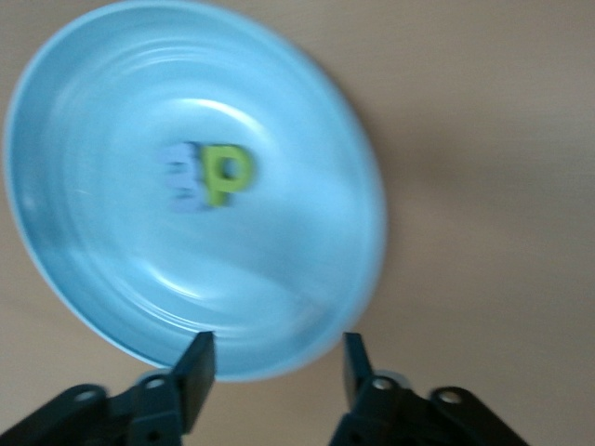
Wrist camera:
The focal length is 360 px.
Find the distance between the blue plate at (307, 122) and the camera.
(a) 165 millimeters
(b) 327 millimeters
a

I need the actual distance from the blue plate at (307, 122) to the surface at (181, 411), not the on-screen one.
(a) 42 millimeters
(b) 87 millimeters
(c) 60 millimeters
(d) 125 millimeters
d

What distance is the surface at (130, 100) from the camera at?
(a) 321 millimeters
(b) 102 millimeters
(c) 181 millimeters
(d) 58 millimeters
c

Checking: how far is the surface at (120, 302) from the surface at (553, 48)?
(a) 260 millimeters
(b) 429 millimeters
a

